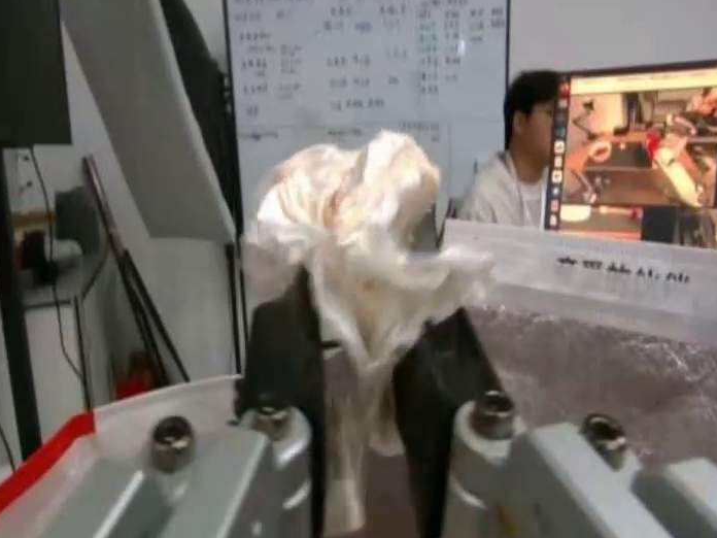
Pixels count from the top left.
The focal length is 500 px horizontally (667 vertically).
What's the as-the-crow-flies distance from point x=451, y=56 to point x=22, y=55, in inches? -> 93.4in.
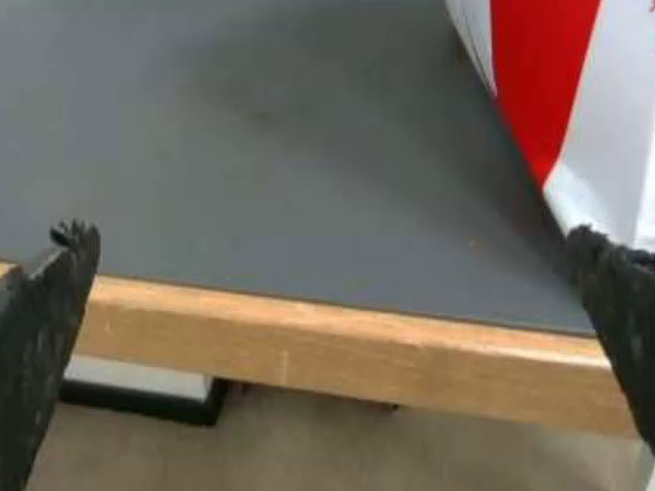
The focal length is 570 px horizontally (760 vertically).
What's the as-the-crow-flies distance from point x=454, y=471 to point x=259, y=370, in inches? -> 40.9in.
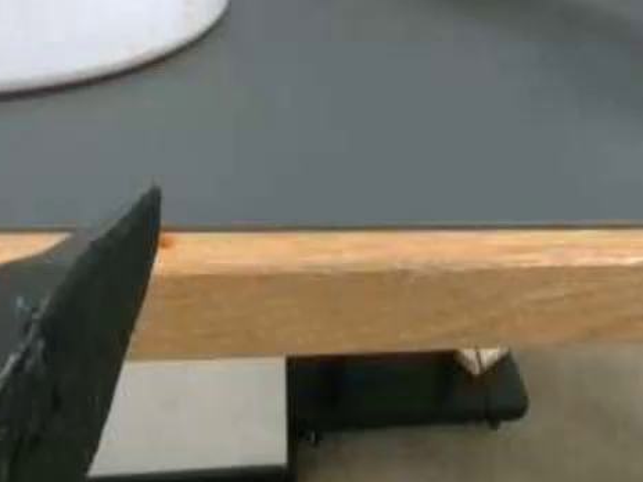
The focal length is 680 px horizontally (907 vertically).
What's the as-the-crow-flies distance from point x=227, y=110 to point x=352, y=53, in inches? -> 2.9in.
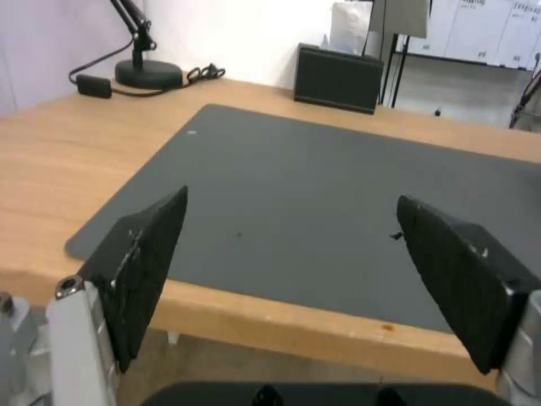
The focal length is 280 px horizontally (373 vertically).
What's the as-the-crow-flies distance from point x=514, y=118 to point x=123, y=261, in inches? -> 105.5in.
